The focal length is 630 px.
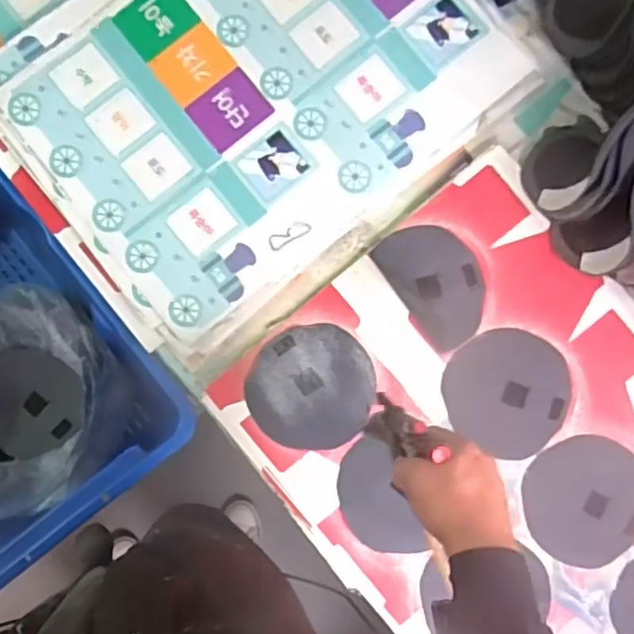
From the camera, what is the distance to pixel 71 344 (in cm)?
78.8

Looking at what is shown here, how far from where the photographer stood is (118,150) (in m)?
0.787

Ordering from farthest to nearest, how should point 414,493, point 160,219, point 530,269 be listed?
1. point 530,269
2. point 160,219
3. point 414,493

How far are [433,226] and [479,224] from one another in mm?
51

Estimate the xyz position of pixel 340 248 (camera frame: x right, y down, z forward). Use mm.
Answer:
(17, -75, 815)

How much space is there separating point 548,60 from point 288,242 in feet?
1.301

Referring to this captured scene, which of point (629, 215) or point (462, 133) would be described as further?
point (462, 133)

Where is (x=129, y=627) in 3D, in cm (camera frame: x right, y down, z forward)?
(-13.5, 22.6, 40.8)

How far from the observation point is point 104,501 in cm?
71.6

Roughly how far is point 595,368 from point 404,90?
1.335 feet

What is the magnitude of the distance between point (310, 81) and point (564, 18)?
1.187 ft

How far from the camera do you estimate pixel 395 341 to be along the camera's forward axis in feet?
2.638

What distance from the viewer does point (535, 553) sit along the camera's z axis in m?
0.769

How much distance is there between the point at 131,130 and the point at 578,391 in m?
0.625

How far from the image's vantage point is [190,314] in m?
0.748

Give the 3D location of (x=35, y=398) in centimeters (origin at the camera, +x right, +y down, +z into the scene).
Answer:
(-37.4, 10.5, 76.7)

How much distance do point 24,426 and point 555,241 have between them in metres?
0.697

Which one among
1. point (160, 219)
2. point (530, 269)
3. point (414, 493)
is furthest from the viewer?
point (530, 269)

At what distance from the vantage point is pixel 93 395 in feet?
2.586

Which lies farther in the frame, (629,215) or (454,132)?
(454,132)

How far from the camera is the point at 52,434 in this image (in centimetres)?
76.3

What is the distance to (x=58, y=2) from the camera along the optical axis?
82.9cm

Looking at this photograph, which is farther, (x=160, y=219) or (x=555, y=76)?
(x=555, y=76)
